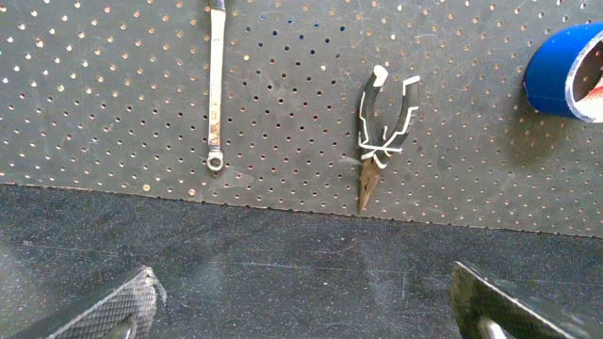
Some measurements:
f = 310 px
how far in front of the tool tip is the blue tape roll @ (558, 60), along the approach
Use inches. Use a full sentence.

The axial distance from the jaws to the blue tape roll @ (558, 60) is 9.8 inches.

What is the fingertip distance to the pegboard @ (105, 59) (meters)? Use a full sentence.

The distance from the fingertips to the pegboard @ (105, 59) is 0.313 meters.

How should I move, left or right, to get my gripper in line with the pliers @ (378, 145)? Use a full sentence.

The lateral correction needed for the pliers @ (378, 145) is to the right.

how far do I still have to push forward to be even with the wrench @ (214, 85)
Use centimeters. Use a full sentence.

In the pointing direction, the distance still to close between the jaws and the wrench @ (214, 85) is 24.3 centimeters.

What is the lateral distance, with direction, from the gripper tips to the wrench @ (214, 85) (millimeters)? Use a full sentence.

For the fingers to line up with the wrench @ (214, 85), the hand should shift 99 millimeters left.

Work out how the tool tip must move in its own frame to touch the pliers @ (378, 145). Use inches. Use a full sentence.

The fingertips will meet the pliers @ (378, 145) after a gripper-frame move of 3.0 inches right, 2.0 inches down and 9.7 inches forward.

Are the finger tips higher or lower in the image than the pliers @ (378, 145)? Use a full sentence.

The finger tips are lower in the image.

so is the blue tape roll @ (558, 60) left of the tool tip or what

no

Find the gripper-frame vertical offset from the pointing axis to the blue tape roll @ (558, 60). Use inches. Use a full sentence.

The gripper's vertical error to the blue tape roll @ (558, 60), expressed in its own frame, is 1.5 inches up.

